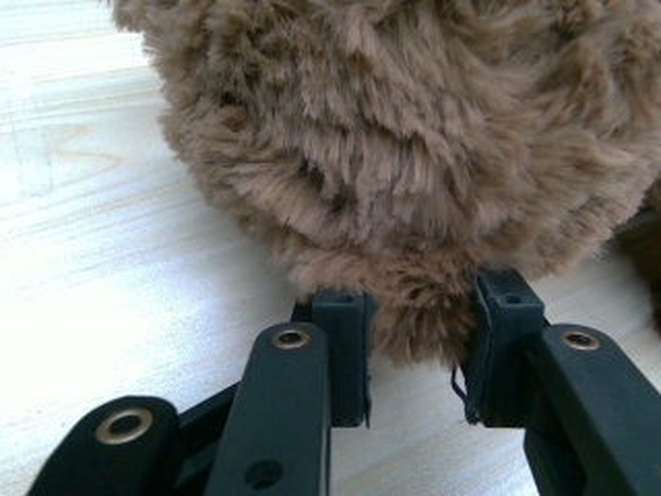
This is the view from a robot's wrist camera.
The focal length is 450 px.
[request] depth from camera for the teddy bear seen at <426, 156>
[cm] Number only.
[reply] 7.7
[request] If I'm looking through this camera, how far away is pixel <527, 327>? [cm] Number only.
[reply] 7.4
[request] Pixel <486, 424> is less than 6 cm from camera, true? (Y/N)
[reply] N.
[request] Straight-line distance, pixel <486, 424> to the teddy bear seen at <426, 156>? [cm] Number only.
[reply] 5.0
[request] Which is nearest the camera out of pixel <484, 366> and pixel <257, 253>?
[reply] pixel <484, 366>
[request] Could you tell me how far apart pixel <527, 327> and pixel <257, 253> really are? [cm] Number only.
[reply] 10.1
